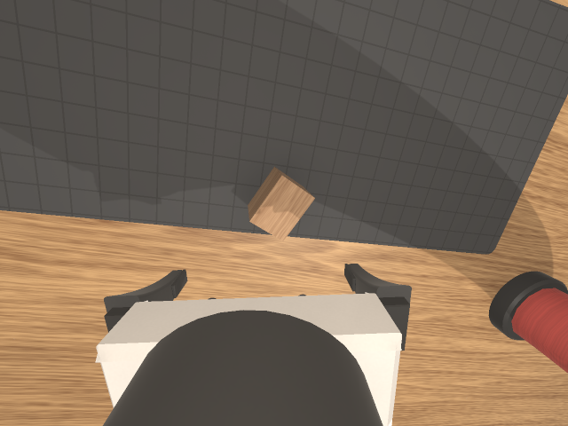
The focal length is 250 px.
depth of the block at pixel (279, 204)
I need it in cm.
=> I'd say 17.9 cm.
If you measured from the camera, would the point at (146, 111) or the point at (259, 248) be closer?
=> Going with the point at (146, 111).
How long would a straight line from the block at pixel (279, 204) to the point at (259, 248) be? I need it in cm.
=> About 6.9 cm apart.
